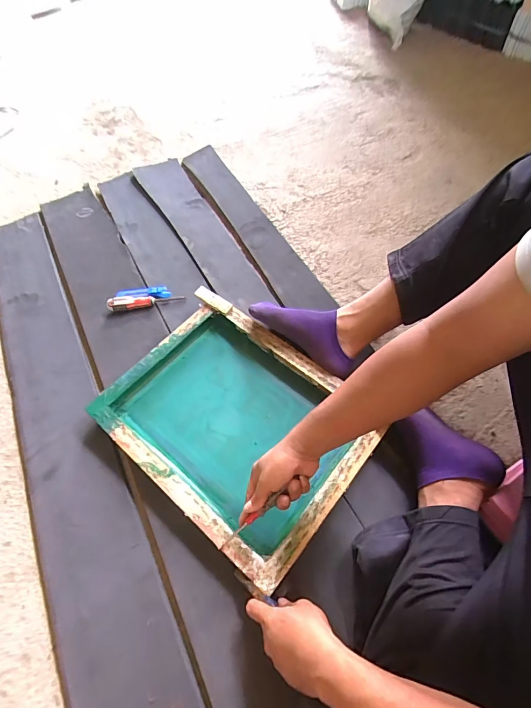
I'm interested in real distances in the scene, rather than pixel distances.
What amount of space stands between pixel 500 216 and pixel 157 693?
841 millimetres

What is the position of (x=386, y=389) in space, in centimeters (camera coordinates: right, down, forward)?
(15.2, 4.4, 44.5)

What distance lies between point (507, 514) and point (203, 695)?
50.1 centimetres

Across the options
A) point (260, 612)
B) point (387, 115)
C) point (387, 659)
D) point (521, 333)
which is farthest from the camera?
point (387, 115)

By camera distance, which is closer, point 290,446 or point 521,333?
point 521,333

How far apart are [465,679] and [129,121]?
1.647m

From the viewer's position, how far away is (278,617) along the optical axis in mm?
456

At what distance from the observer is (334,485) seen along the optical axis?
0.585 m

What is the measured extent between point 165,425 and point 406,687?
1.648ft

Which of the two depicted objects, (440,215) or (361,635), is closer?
(361,635)

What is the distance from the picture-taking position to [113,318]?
0.824 meters

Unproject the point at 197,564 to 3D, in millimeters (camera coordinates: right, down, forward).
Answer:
(-108, 335, 562)

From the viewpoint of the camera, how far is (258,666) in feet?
1.634

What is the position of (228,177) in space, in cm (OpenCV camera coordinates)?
(-11.3, -53.3, 106.8)

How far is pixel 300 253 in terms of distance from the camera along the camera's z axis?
2.962 ft

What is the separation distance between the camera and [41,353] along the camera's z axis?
78.6cm

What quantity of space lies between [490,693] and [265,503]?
1.029 feet

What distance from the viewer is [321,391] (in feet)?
2.250

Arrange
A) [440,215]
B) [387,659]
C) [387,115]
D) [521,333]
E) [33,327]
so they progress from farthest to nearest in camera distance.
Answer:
1. [387,115]
2. [440,215]
3. [33,327]
4. [387,659]
5. [521,333]

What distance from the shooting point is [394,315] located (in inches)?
25.59

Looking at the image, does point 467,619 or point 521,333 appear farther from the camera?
point 467,619

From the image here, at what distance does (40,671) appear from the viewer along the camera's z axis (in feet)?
1.697

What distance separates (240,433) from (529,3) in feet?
5.398
